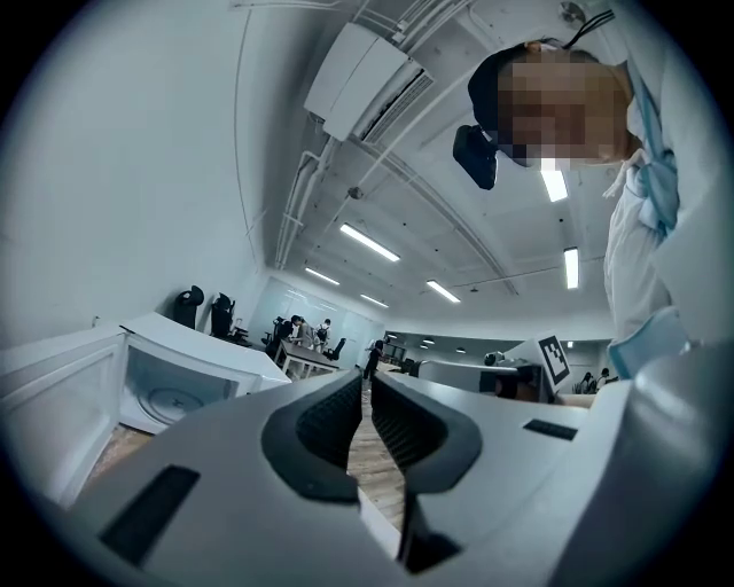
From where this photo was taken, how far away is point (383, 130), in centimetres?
129.4 centimetres.
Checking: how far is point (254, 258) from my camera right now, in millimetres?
3355 millimetres, roughly.
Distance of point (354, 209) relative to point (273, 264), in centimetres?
Approximately 301.9 centimetres.
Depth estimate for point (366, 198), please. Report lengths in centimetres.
About 292.8 centimetres from the camera.
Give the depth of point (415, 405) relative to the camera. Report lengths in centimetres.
6.8 centimetres, roughly.
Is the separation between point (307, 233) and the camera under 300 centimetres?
no
